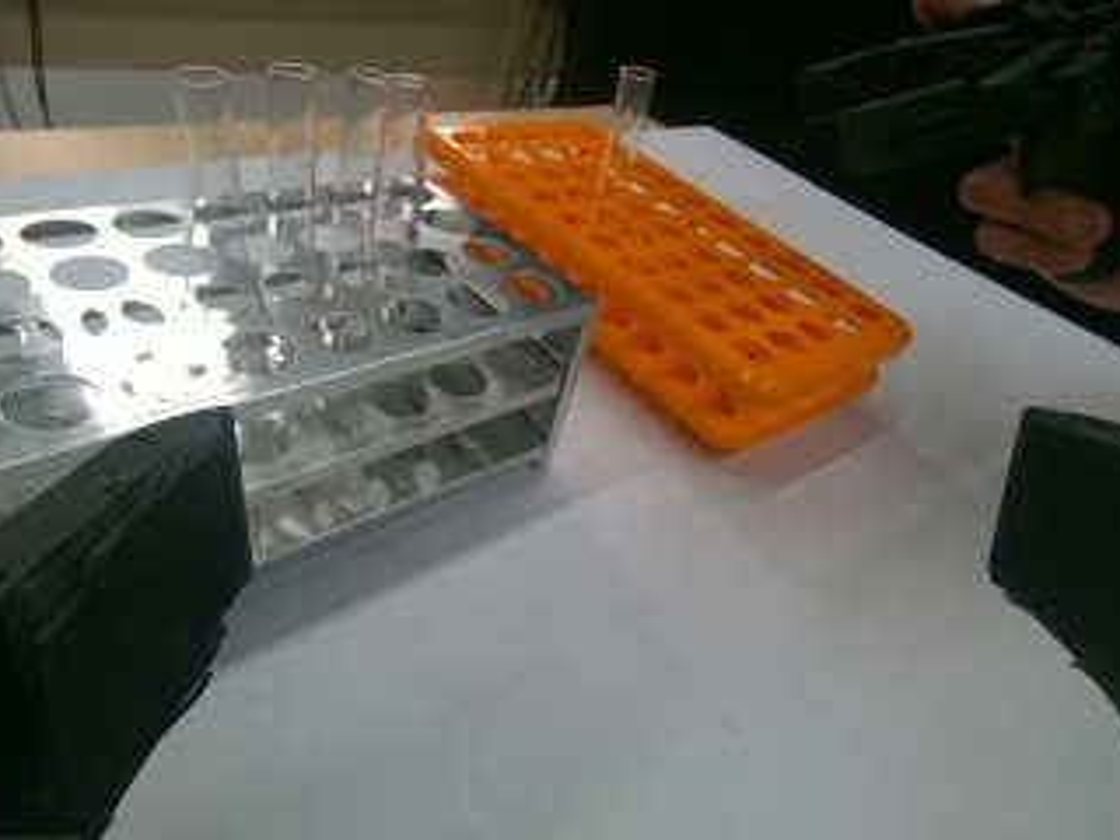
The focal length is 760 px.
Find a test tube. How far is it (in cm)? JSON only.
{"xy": [201, 82], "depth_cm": 21.1}
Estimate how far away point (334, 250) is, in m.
0.237
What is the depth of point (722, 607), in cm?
25.9
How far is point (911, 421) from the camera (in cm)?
38.2
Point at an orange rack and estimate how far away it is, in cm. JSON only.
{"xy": [743, 334], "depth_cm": 30.9}
